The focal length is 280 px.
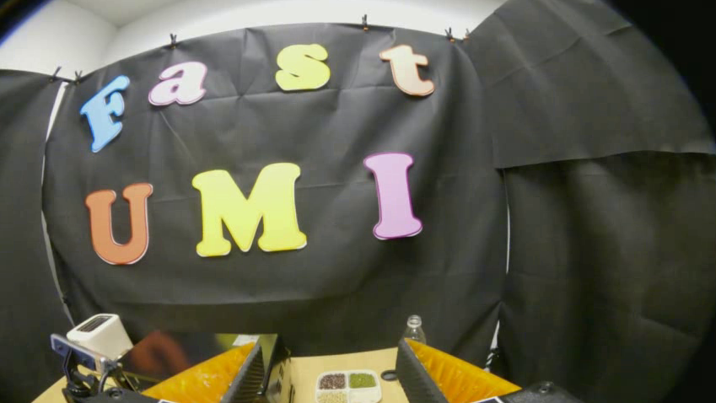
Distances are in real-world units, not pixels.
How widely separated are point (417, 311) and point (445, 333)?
0.169 metres

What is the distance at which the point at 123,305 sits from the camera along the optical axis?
0.568 m

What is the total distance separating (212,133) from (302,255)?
0.539 meters

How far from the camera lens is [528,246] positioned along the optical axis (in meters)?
0.768

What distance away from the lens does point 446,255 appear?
2.814 feet

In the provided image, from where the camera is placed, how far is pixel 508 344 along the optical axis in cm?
77.7

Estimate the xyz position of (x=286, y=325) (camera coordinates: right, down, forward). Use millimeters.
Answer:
(-215, 428, 723)

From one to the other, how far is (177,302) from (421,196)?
871 mm

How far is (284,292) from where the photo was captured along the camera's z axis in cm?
74.2

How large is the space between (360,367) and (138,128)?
3.695ft

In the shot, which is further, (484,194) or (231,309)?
(484,194)

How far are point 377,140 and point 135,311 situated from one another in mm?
1053

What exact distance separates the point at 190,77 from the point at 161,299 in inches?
35.22

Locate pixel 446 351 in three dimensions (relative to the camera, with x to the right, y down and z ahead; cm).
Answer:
(35.9, 61.9, 82.7)

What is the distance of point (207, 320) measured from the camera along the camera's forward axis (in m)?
0.663

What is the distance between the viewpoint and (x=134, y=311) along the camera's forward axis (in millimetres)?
579

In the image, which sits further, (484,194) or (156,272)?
(484,194)

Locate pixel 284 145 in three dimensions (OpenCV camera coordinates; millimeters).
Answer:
(-228, -208, 822)

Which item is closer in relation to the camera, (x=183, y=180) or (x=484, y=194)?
(x=183, y=180)

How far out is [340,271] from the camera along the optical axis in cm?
77.7

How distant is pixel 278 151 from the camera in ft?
2.679
